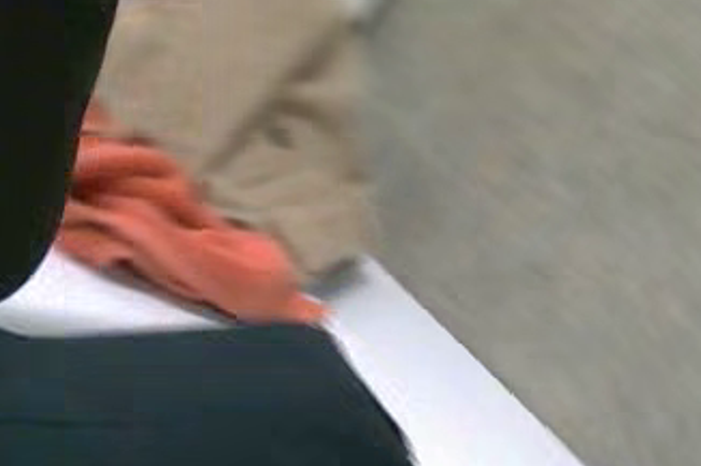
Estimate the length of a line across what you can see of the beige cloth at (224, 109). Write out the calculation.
Actual span ~ 19.3 cm
Opposite edges: (111, 113), (354, 106)
Span in pixels = sqrt((354 - 111)**2 + (113 - 106)**2) = 243 px
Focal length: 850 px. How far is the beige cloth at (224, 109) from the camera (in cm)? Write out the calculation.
Distance from the camera = focal length * actual span / span in pixels = 850 * 19.3 / 243 = 67.5 cm
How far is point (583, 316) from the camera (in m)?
0.715
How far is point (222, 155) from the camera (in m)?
0.621
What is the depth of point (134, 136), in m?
0.596
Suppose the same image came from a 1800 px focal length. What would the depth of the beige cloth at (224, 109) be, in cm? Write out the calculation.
Distance from the camera = focal length * actual span / span in pixels = 1800 * 19.3 / 243 = 143.0 cm
